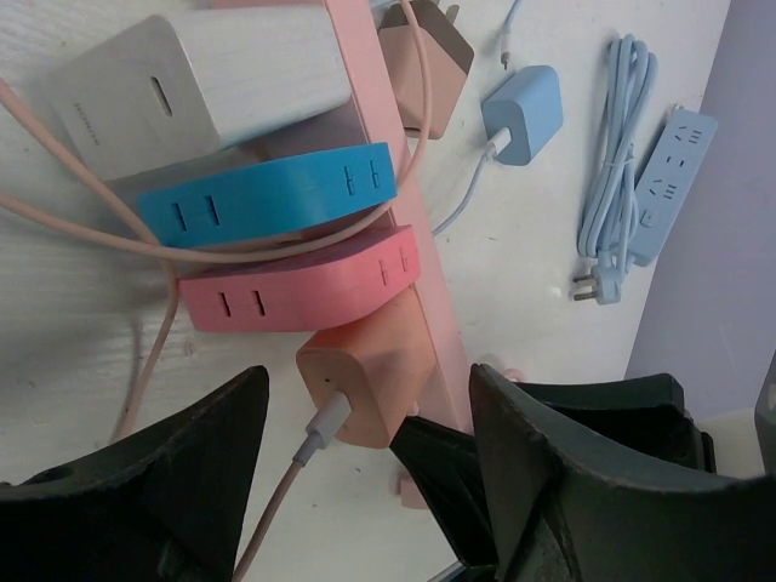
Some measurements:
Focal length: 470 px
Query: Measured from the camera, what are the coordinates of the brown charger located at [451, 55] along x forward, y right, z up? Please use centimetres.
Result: (20.6, 2.4, 10.5)
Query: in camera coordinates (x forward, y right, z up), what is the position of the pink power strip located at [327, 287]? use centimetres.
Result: (12.1, -1.7, 0.2)
